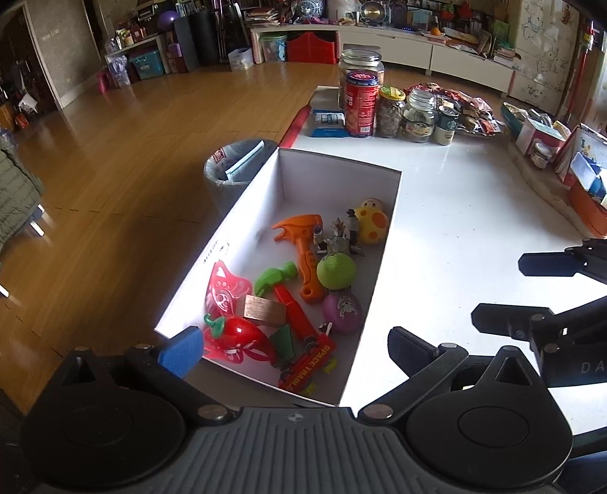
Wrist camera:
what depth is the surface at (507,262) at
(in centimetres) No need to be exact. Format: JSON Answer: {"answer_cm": 42}
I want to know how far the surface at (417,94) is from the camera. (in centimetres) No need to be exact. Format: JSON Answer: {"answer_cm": 58}
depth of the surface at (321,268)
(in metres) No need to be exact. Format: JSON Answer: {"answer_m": 0.34}
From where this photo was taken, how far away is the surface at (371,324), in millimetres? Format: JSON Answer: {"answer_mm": 374}
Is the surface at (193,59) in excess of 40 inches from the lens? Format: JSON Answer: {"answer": true}
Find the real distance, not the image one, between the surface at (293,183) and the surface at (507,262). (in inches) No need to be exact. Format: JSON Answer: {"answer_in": 16}
